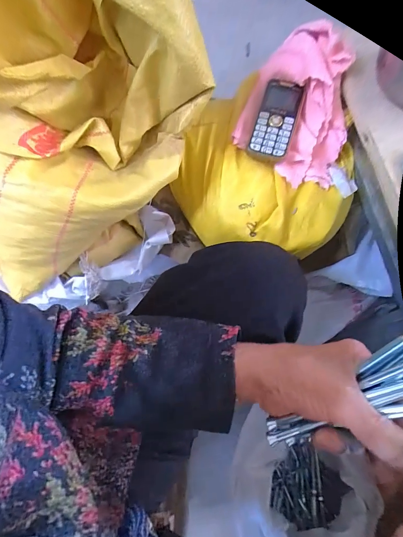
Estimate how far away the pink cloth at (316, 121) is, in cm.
43.8
